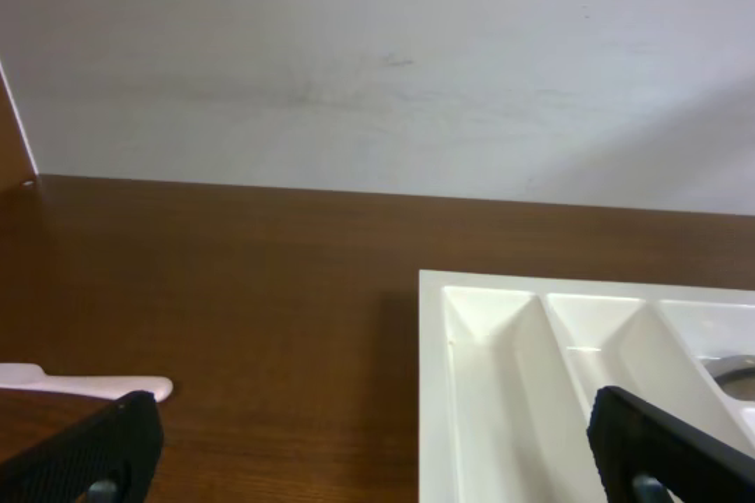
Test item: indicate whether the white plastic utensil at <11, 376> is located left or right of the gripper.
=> Left!
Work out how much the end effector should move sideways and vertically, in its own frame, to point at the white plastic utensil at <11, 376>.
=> It's 10.3 inches to the left and 5.8 inches down.
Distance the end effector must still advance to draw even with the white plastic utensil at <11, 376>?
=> About 7.0 inches along the axis.
